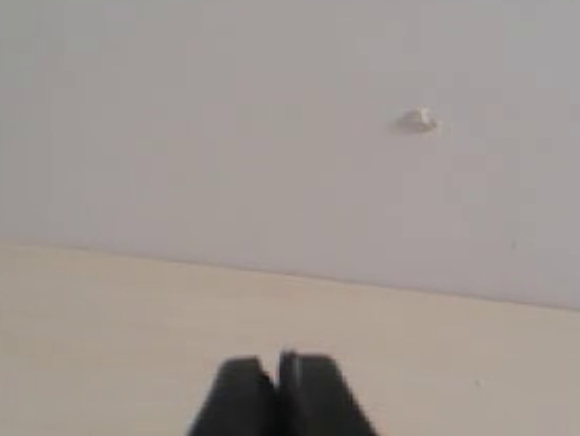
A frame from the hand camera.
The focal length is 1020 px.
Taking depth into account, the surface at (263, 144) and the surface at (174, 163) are 6.2 cm apart.
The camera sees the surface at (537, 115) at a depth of 66.9 cm.
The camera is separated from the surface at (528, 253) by 71.4 cm.
